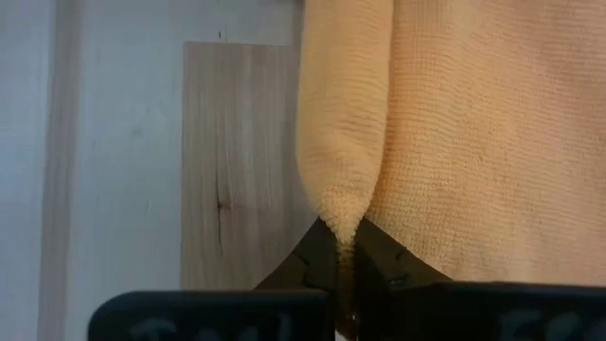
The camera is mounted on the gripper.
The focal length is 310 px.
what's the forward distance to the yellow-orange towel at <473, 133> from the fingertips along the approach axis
13 mm.

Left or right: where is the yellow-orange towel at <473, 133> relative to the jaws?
Right.

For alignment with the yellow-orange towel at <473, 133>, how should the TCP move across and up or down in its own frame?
Right 51 mm; up 30 mm.

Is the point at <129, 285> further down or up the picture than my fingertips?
Down.

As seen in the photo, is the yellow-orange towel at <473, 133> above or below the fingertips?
Above.

